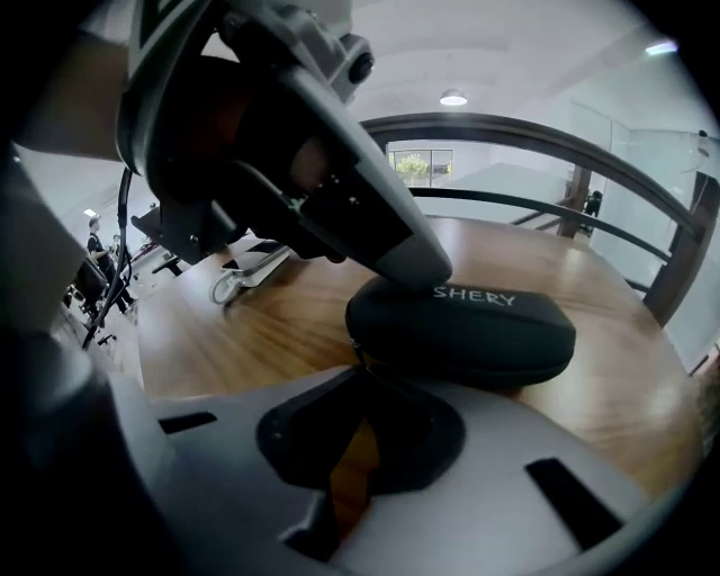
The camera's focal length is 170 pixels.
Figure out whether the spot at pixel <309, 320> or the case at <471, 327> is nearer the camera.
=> The case at <471, 327> sits closer.
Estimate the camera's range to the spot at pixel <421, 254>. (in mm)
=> It's roughly 80 millimeters from the lens.
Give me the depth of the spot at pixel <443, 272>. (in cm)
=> Around 9.4 centimeters.
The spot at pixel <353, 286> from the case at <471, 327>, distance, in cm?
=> 14.7 centimeters or so.
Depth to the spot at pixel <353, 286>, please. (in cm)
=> Roughly 20.4 centimeters.
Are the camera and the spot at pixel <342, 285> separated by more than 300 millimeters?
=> no
